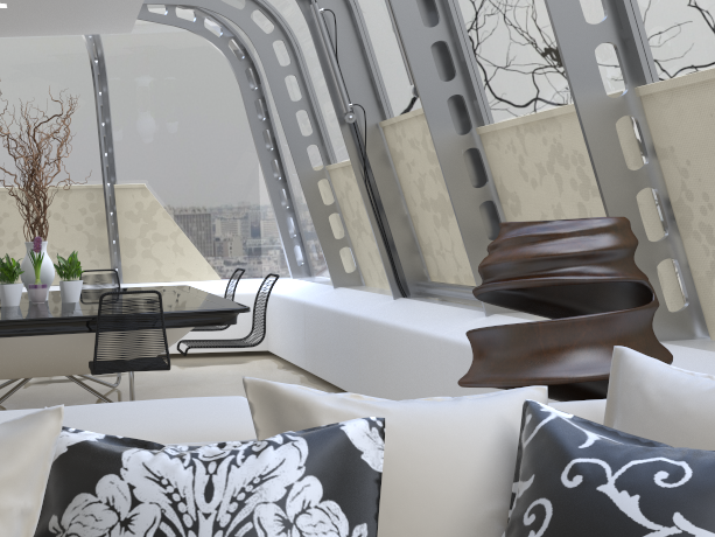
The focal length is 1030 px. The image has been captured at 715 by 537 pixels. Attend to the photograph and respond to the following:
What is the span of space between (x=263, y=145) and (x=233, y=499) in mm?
8579

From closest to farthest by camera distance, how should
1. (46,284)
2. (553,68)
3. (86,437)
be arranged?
(86,437) < (553,68) < (46,284)

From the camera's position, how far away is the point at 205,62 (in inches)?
386

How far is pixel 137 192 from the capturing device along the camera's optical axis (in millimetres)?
10124

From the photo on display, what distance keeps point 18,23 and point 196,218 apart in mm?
2921

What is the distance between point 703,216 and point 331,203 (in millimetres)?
4877

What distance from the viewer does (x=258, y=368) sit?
917 centimetres

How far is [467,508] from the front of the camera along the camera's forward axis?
172 centimetres

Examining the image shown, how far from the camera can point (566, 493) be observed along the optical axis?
1.57 meters

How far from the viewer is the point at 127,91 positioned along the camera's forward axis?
9.88m

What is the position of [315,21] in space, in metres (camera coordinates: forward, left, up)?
(6.77, 0.28, 1.62)

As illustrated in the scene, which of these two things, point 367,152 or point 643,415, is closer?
point 643,415

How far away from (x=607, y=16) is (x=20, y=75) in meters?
7.12

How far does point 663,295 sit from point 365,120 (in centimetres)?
311

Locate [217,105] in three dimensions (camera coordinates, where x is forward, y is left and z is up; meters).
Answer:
(9.97, 1.36, 1.58)

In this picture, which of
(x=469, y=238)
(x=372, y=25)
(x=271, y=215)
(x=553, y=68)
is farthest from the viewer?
(x=271, y=215)

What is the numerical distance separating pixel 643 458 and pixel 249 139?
28.8 feet

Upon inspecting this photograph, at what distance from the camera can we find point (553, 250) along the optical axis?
312 centimetres

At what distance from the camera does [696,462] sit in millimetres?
1532

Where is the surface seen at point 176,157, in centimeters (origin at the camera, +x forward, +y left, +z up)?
(1011, 178, 110)

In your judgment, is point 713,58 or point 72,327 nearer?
point 713,58

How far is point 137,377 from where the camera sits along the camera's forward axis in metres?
8.77

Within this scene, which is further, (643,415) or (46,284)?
(46,284)
